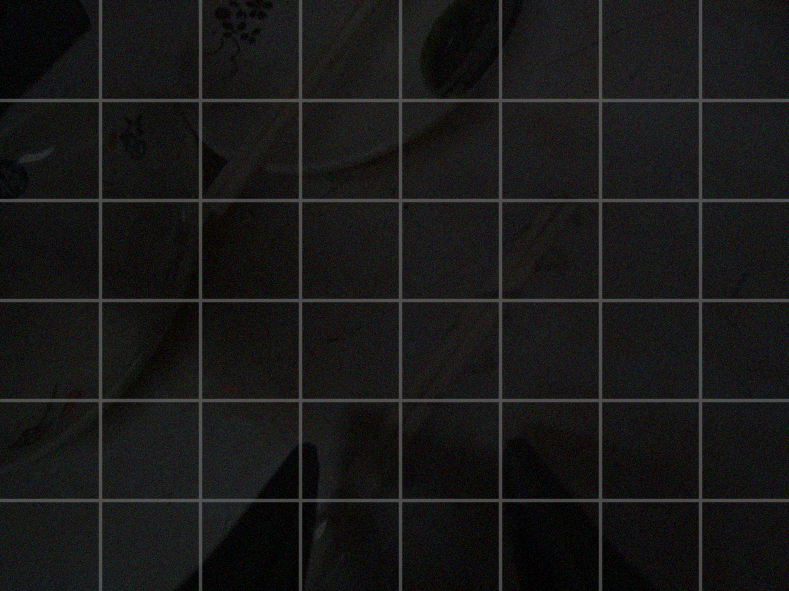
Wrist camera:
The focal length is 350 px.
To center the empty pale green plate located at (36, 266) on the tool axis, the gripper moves one hundred sixty-nine millimetres left and nineteen millimetres up.
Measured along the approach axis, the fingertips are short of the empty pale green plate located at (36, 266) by seventy-nine millimetres.
